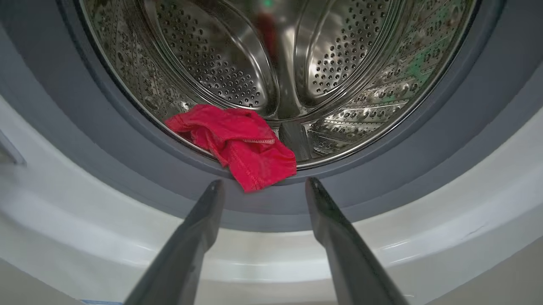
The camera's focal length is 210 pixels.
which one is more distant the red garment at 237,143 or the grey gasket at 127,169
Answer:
the red garment
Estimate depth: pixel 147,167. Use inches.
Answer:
6.1 in
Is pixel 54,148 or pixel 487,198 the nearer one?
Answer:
pixel 54,148
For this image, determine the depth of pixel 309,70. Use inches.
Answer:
16.5 in
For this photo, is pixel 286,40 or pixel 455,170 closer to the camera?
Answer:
pixel 455,170
